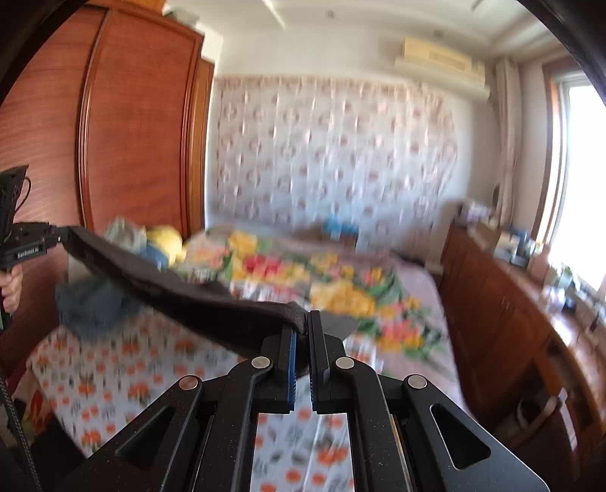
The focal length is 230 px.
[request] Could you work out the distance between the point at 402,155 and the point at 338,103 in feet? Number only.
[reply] 2.3
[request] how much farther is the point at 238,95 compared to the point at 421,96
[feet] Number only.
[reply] 1.1
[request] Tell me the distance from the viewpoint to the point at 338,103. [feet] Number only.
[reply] 5.4
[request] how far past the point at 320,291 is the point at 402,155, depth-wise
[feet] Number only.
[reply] 2.2
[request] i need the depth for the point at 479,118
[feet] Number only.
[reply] 4.5
